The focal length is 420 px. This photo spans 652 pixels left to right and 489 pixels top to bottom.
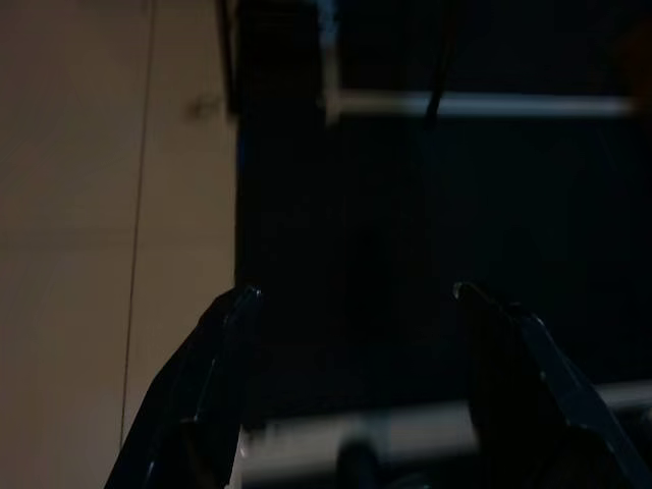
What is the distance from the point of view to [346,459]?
0.67 metres

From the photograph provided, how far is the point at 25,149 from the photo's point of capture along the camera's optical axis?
0.82 metres

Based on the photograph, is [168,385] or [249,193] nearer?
[168,385]

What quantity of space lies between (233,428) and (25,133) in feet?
3.23

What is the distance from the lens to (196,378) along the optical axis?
0.07 m

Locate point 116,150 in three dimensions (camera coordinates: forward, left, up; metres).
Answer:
(0.832, 0.428, 0.188)

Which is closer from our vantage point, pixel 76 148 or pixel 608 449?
pixel 608 449

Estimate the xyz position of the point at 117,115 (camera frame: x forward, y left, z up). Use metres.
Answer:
(0.854, 0.437, 0.264)

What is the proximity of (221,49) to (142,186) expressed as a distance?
35.9cm

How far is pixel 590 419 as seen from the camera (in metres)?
0.06

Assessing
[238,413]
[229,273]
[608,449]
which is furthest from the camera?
[229,273]

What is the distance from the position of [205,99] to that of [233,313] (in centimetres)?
89.3

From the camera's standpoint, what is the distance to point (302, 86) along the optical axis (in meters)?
0.92

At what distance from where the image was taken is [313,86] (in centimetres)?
92.6

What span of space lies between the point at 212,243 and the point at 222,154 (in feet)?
0.63

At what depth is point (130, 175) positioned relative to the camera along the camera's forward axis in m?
0.82

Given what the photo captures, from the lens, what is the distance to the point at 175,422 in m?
0.06

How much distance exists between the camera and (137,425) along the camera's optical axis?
66mm

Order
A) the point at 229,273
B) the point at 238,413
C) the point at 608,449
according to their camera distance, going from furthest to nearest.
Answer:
1. the point at 229,273
2. the point at 238,413
3. the point at 608,449

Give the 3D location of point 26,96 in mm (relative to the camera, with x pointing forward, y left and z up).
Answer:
(853, 624, 304)

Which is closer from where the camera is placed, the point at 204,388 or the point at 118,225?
the point at 204,388

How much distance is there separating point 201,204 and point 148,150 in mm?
163
